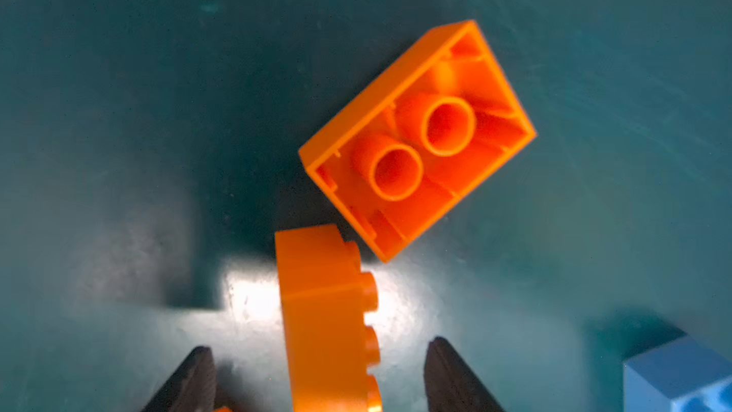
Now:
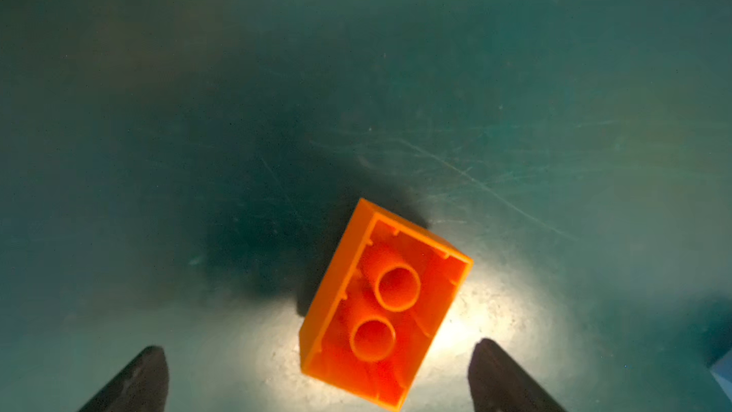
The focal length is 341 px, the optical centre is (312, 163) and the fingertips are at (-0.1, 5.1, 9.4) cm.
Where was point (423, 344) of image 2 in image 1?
[442, 201]
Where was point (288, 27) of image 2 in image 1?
out of view
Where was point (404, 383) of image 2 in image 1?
[405, 234]
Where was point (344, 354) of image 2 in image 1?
[355, 176]
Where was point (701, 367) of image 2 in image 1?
[615, 358]
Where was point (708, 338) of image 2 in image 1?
[633, 335]
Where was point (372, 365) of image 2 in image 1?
[380, 203]
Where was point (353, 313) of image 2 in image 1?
[385, 136]
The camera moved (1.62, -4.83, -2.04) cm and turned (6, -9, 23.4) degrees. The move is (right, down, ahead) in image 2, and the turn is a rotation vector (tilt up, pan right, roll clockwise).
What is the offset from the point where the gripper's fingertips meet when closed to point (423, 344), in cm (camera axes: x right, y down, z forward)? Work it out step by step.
Match in image 1: (442, 201)
Lens distortion: small
Without the rotation = (442, 201) rotated by (-6, 9, -23.4) degrees = (521, 170)
Shift in y = 170 - 344 = -174 px
Pixels from centre = 170 - 163 = 7 px
Depth = (focal length * move down - pixels from centre * move ahead) / shift = (341 * (-4.83) - 7 * (-2.04)) / (-174) = (-1647.03 - (-14.28)) / (-174) = -1632.75 / (-174) = 9.4 cm
Right of the camera ~ 3.1 cm
Down from the camera ~ 4.6 cm
Offset = (right, down, depth) - fingertips = (3.1, 4.6, 9.4) - (-0.1, 5.1, 9.4) = (3.2, -0.5, 0.0) cm
Between the fingers? maybe
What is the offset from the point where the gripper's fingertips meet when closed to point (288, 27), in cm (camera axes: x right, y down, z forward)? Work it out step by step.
Match in image 1: out of view, so can't triangulate
Depth by eye ~ 10.9 cm
Right of the camera ~ -0.8 cm
Down from the camera ~ -4.1 cm
Offset = (right, down, depth) - fingertips = (-0.8, -4.1, 10.9) - (-0.1, 5.1, 9.4) = (-0.7, -9.2, 1.5) cm
Between the fingers? no
